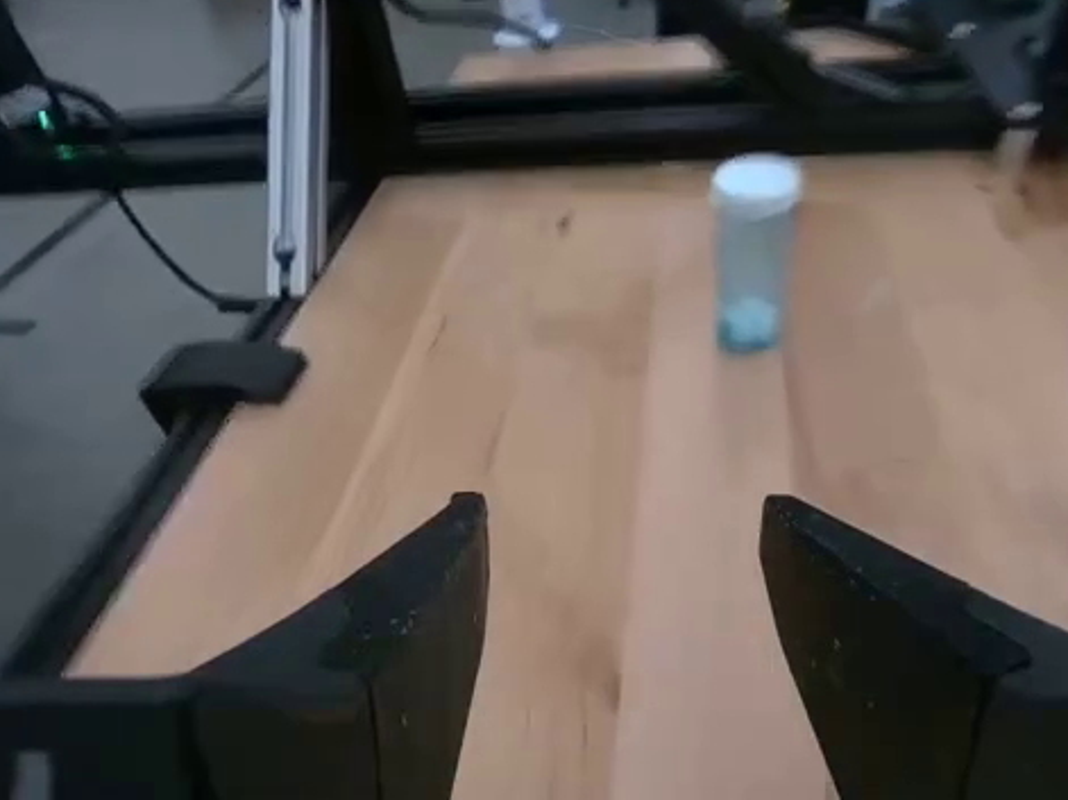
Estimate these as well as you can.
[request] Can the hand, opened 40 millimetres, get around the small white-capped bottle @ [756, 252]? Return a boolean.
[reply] true
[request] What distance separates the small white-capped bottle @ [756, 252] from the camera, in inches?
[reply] 9.1 inches
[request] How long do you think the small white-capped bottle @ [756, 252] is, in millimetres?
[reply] 65 millimetres
